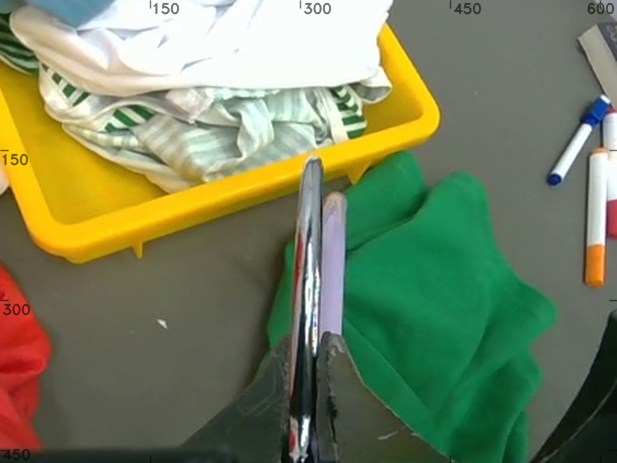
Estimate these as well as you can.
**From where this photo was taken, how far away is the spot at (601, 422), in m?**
Close to 0.249 metres.

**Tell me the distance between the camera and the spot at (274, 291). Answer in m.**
Around 0.359 metres.

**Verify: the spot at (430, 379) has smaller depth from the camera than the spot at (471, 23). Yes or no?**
yes

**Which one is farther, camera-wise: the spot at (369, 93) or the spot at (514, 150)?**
The spot at (514, 150).

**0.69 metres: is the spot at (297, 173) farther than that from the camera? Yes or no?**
no

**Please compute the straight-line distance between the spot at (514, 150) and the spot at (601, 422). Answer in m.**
Approximately 0.265 metres.

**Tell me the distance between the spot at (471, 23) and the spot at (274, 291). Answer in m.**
Best guess: 0.308 metres.

